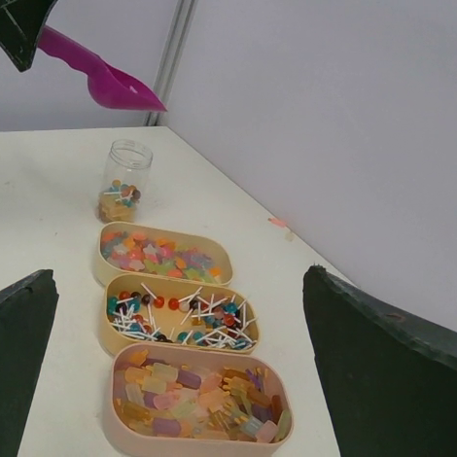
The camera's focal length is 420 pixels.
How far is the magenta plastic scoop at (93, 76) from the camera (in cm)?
45.3
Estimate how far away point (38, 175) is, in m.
0.697
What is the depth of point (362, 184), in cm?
68.9
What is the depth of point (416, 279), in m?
0.651
